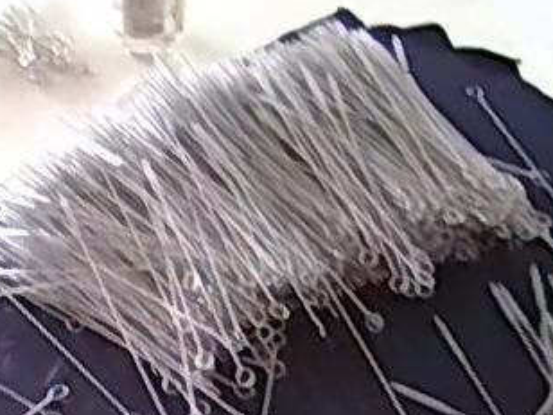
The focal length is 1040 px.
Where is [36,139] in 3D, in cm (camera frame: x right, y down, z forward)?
(-16.3, -4.7, 69.8)

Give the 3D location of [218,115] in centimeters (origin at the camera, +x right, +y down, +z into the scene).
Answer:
(-3.8, -5.9, 67.9)

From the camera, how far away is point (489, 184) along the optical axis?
668mm

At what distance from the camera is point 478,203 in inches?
25.89

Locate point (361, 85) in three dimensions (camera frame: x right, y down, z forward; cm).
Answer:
(5.4, -8.2, 71.6)

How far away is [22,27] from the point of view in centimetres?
82.7

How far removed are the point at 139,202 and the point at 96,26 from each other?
23.5 centimetres

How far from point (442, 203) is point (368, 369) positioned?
11.8 centimetres

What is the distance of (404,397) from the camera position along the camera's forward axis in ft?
1.99

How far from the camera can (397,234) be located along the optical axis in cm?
64.6

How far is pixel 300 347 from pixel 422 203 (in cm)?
12.3

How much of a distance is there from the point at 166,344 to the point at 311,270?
0.10m

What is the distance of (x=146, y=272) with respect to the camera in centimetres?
61.7

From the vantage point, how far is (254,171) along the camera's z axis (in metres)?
0.66

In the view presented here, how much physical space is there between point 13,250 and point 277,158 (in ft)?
0.58

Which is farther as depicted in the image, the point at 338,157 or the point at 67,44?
the point at 67,44

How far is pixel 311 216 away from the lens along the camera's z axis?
0.65 metres

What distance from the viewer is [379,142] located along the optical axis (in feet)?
2.26

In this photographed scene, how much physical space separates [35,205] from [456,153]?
0.27 metres
